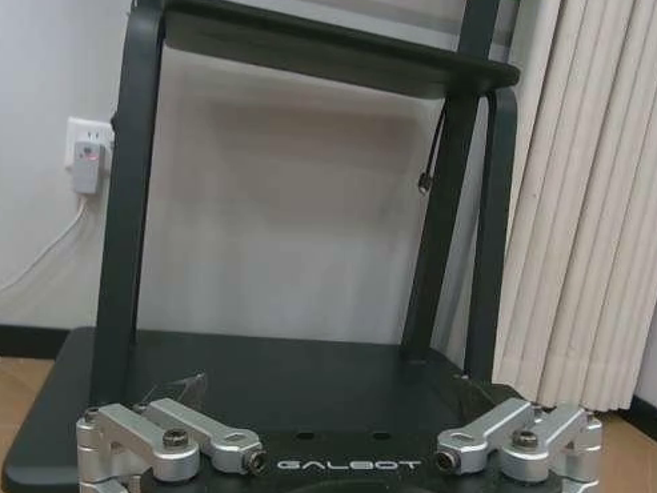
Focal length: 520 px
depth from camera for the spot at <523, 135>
about 92.0 centimetres
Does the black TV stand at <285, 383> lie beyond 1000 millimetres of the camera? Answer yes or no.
no
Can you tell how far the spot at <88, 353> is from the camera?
about 77.5 centimetres
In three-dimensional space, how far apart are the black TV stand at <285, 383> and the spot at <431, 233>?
about 36.9 centimetres
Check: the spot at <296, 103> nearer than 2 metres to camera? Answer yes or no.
yes
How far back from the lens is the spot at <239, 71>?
about 91.2 centimetres
